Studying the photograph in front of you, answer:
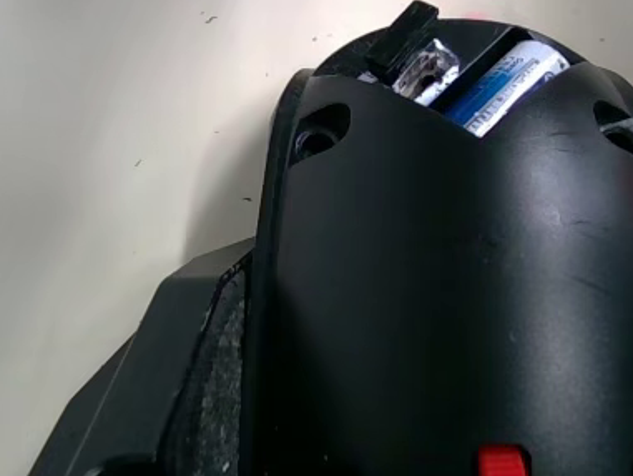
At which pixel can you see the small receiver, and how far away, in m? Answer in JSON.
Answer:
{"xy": [416, 52], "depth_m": 0.100}

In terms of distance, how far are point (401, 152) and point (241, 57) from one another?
0.179 ft

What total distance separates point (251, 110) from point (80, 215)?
3.4 cm

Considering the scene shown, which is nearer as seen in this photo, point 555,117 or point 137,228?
point 555,117

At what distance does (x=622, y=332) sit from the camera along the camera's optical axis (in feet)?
0.24

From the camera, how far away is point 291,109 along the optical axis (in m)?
0.10

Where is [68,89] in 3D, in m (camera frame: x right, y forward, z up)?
(-0.046, 0.126, 0.028)

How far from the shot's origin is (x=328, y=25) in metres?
0.13

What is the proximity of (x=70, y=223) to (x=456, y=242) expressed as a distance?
0.218 ft

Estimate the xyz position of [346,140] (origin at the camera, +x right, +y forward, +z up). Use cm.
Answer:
(0.4, 8.8, 1.3)

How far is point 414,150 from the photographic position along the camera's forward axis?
0.276 ft

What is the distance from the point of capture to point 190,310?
0.07 m

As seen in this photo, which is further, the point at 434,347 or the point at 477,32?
the point at 477,32

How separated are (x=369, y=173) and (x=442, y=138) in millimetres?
11

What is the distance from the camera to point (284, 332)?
0.08 meters

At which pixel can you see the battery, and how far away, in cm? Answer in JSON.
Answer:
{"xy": [509, 87], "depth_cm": 9.1}

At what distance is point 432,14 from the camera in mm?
103

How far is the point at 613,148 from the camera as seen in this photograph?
0.277ft
